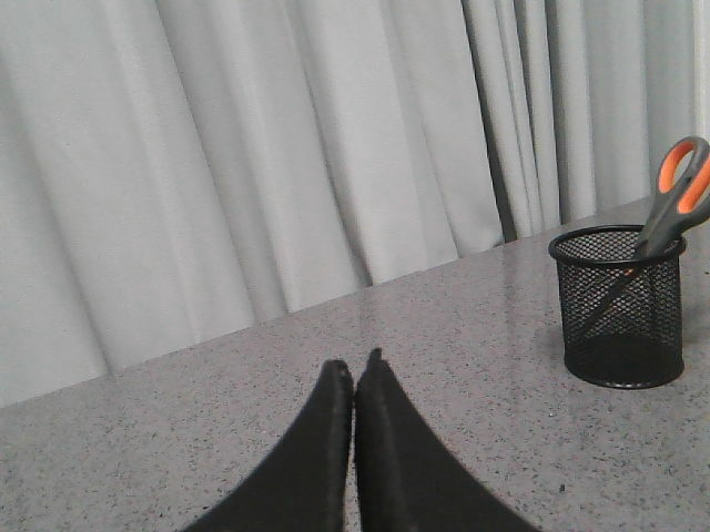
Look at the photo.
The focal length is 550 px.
Question: What distance separates the spot at pixel (227,126) from the camera? (Unit: cm) Number only.
Answer: 59

Question: Please report the distance between the lens and the spot at pixel (77,150). (Unit: cm) Number only.
Answer: 54

Question: ok so the spot at pixel (675,303) and the spot at pixel (191,286), which one is further away from the camera in this shot
Answer: spot at pixel (191,286)

Question: Guess how far the spot at pixel (143,55) is from the lens. (Unit: cm) Number only.
Answer: 51

